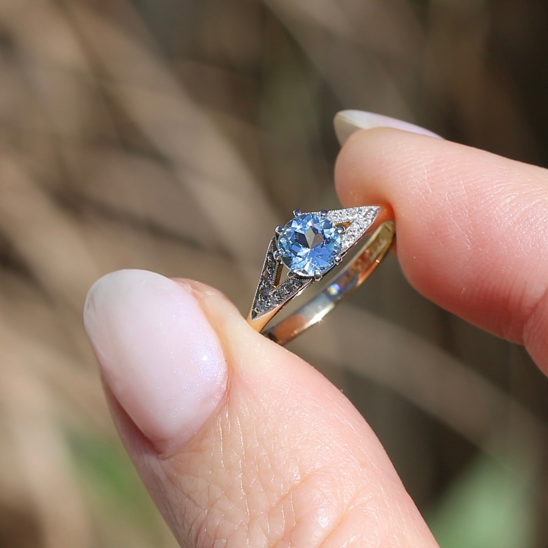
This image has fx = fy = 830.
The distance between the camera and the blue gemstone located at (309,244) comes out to three inches.
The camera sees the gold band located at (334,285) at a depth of four inches.
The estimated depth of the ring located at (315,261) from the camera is three inches.
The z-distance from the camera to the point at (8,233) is four inches.
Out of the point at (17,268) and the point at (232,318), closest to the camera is the point at (232,318).
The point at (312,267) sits three inches from the camera.
